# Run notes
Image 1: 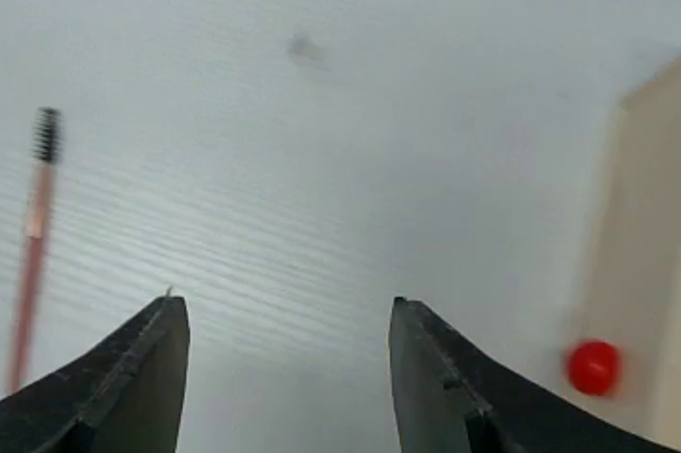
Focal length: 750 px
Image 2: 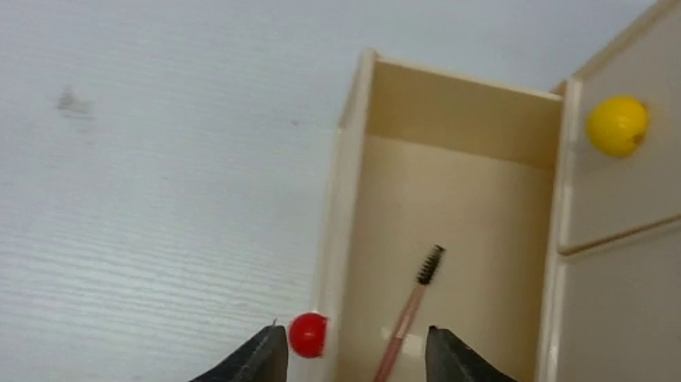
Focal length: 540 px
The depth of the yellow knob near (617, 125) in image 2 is 16.8cm.
